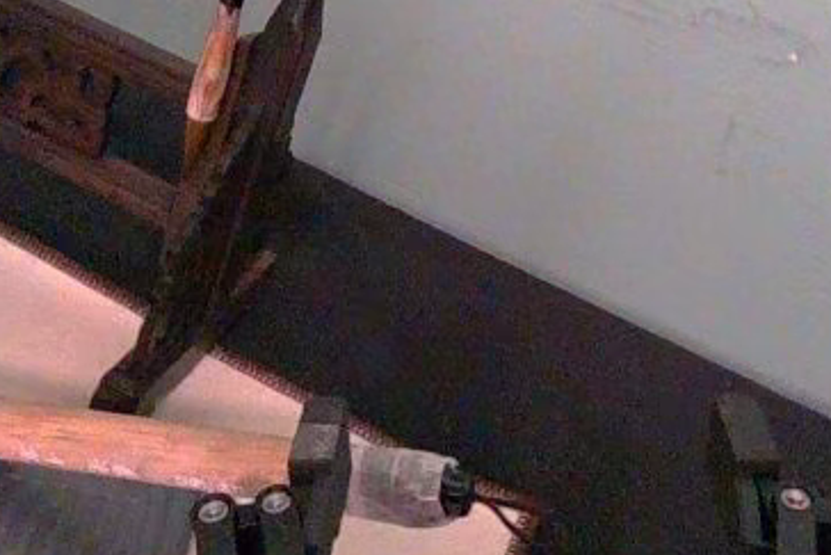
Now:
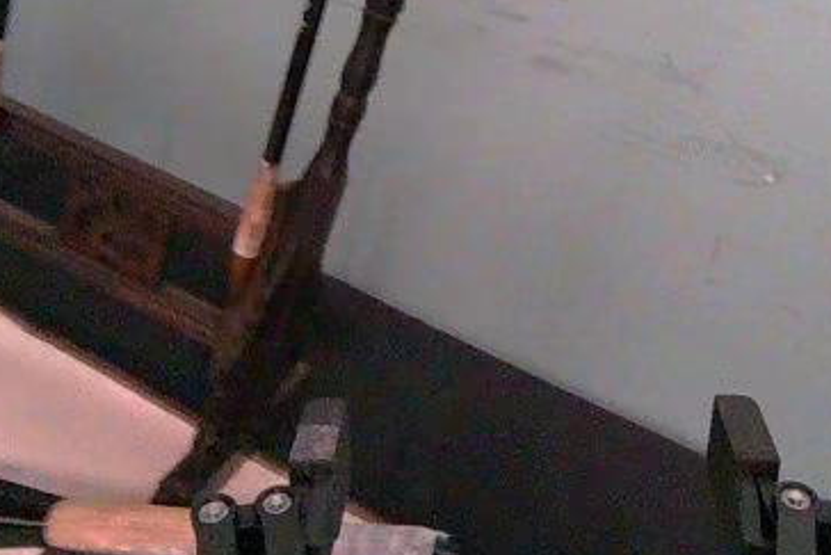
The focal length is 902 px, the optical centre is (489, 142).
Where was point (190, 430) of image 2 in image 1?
[137, 320]
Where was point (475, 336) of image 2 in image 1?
[458, 227]
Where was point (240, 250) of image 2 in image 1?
[194, 112]
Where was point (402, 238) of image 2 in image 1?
[379, 118]
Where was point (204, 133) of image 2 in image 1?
out of view
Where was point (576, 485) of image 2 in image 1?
[568, 386]
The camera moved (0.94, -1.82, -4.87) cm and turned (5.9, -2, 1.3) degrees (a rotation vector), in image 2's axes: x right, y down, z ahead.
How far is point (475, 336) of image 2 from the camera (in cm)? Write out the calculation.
Same point in image 1: (458, 227)
Lens distortion: small
With the camera's turn undone = (458, 227) rotated by (-5.9, 2, -1.3) degrees = (492, 322)
Parallax in x = 492 - 475 = 17 px
Pixels from centre = 492 - 489 = 3 px
Depth = (focal length * move right - pixels from centre * move ahead) / parallax = (902 * 0.94 - 3 * (-4.87)) / 17 = (847.88 - (-14.61)) / 17 = 862.49 / 17 = 50.7 cm
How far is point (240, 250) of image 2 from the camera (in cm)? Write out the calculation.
Same point in image 1: (194, 112)
Lens distortion: small
With the camera's turn undone = (194, 112) rotated by (-5.9, 2, -1.3) degrees = (228, 211)
Parallax in y = 211 - 250 = -39 px
Pixels from centre = 211 - 142 = 69 px
Depth = (focal length * move down - pixels from centre * move ahead) / parallax = (902 * (-1.82) - 69 * (-4.87)) / (-39) = (-1641.64 - (-336.03)) / (-39) = -1305.61 / (-39) = 33.5 cm
